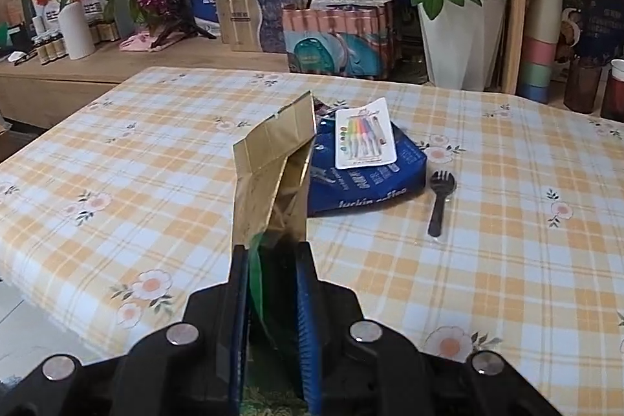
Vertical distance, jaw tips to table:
17.8 cm
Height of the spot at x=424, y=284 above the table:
0.0 cm
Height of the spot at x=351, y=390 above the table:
20.2 cm
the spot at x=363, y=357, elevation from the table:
20.2 cm
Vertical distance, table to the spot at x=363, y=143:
3.2 cm
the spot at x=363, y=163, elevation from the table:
2.2 cm
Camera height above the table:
27.8 cm
